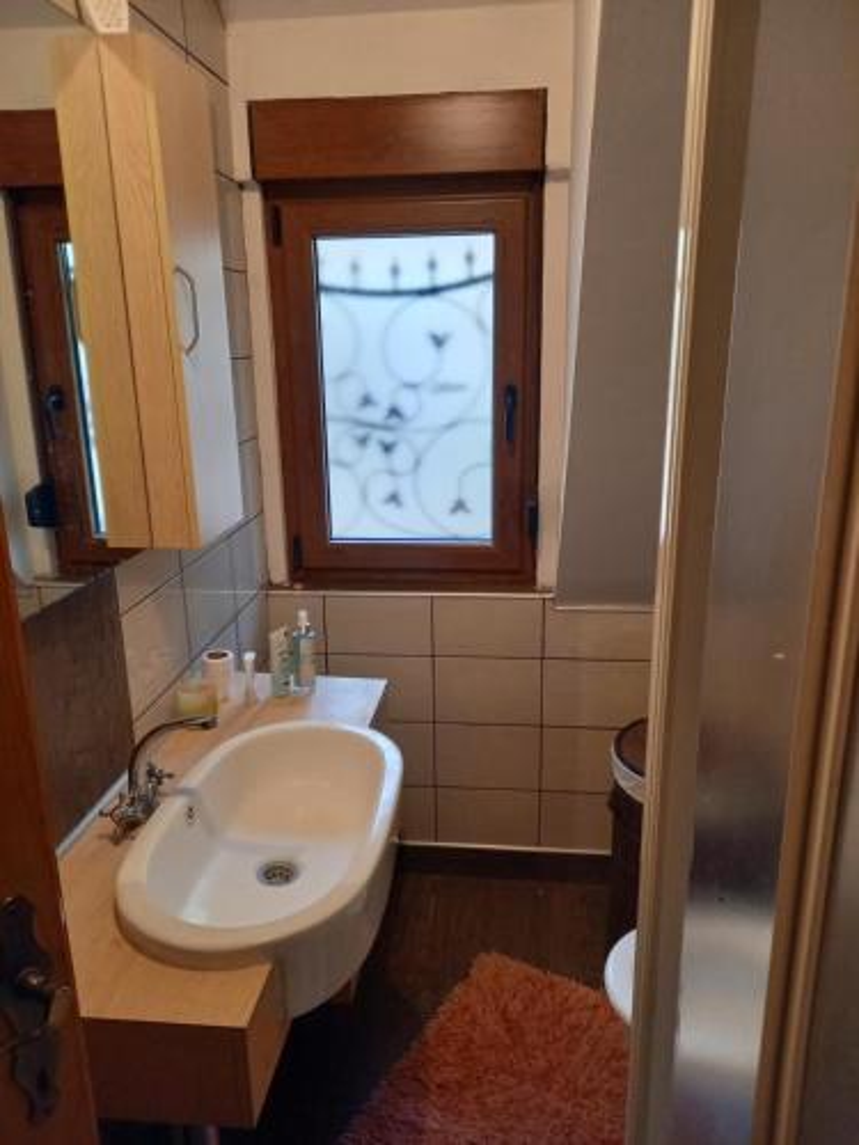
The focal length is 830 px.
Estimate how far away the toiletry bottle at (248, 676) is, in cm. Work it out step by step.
Edge pixels: (249, 650), (249, 703)
Actual size ≈ 12.1 cm
Size in pixels = 703 - 650 = 53 px
Distance from the camera = focal length * actual size / size in pixels = 830 * 12.1 / 53 = 189.5 cm
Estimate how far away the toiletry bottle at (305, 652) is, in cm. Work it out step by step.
Edge pixels: (303, 608), (303, 695)
Actual size ≈ 20.3 cm
Size in pixels = 695 - 608 = 87 px
Distance from the camera = focal length * actual size / size in pixels = 830 * 20.3 / 87 = 193.7 cm
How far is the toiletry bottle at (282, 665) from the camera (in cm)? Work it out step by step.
Edge pixels: (280, 627), (283, 696)
Actual size ≈ 15.8 cm
Size in pixels = sqrt((283 - 280)^2 + (696 - 627)^2) = 69 px
Distance from the camera = focal length * actual size / size in pixels = 830 * 15.8 / 69 = 190.1 cm
